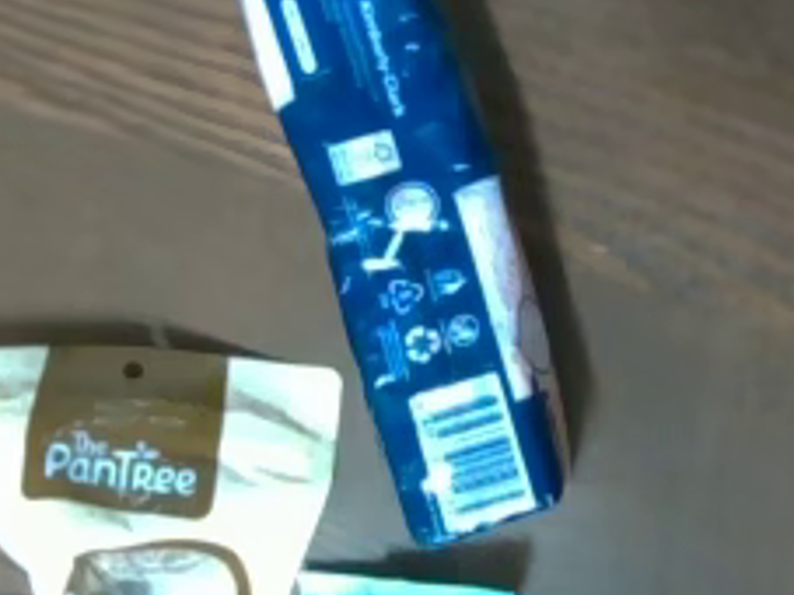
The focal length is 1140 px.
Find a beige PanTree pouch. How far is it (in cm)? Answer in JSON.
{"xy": [134, 463], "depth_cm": 41.6}
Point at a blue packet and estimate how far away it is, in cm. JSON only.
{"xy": [376, 106], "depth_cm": 38.0}
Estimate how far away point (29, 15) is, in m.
0.468
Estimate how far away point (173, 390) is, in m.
0.433
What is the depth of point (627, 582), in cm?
43.4
